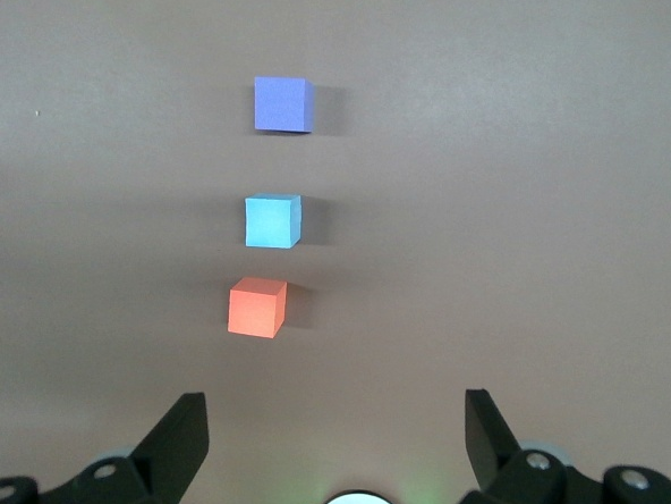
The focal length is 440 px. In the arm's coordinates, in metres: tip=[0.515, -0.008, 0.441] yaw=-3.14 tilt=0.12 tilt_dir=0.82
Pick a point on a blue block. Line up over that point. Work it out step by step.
Blue block: at (283, 99)
Where the gripper would land: (381, 215)
Gap right in the picture ~ -0.112 m
Gap up in the picture ~ 0.147 m
Picture right, in the arm's axes = (cos(yaw), sin(yaw)) = (cos(-3.14), sin(-3.14)) = (-1.000, -0.002)
Picture up, in the arm's axes = (-sin(yaw), cos(yaw)) = (0.002, -1.000)
Move = gap right * picture right + gap up * picture up = -0.112 * (-1.000, -0.002) + 0.147 * (0.002, -1.000) = (0.112, -0.147) m
Goal = tip + move = (0.515, -0.008) + (0.112, -0.147) = (0.627, -0.155) m
Distance to move = sqrt(0.112**2 + (-0.147)**2) = 0.185 m
Lined up before the move (within 0.02 m)? 0.185 >= 0.02, so no
